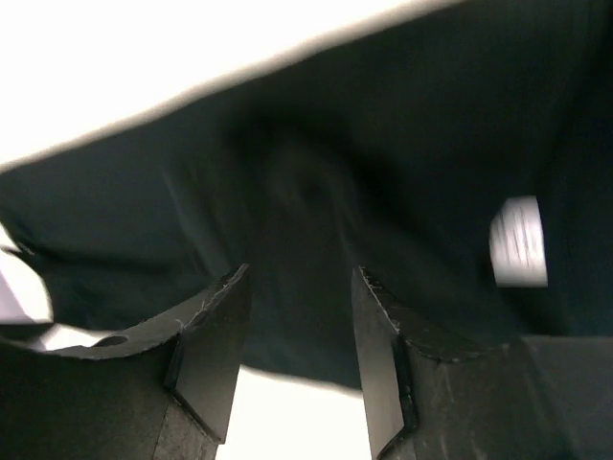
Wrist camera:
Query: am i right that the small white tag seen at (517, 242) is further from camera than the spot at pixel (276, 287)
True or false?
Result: false
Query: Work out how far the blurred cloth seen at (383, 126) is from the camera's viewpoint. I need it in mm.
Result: 184 mm
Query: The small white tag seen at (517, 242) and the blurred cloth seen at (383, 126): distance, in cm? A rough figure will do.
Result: 8 cm
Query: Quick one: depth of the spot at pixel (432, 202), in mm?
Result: 189 mm
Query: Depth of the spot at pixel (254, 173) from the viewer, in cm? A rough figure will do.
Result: 23 cm
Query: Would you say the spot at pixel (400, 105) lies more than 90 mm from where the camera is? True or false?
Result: true
